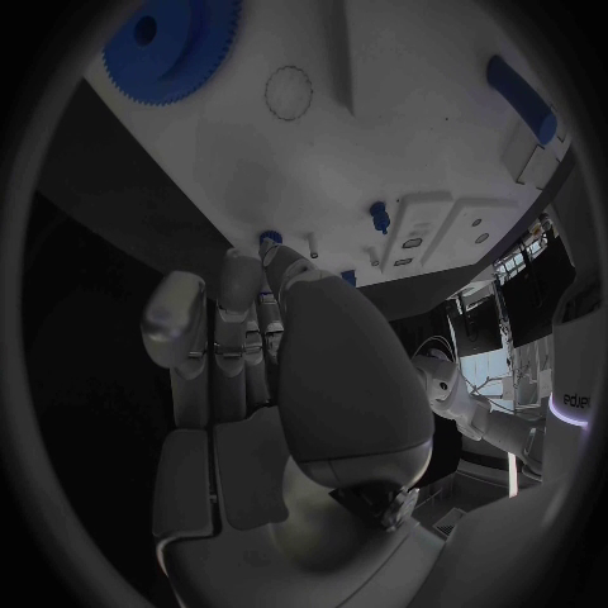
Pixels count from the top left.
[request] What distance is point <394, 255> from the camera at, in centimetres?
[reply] 17.9 cm
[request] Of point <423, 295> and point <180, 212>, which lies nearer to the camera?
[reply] point <180, 212>
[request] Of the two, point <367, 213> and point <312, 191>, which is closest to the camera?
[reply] point <312, 191>
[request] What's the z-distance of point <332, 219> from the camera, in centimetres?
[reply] 13.9 cm
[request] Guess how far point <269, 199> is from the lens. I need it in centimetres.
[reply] 11.4 cm
